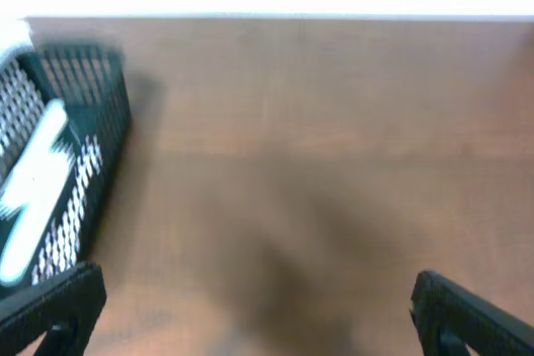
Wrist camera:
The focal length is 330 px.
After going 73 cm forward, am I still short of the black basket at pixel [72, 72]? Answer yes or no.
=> no
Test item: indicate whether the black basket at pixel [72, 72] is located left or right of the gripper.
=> left
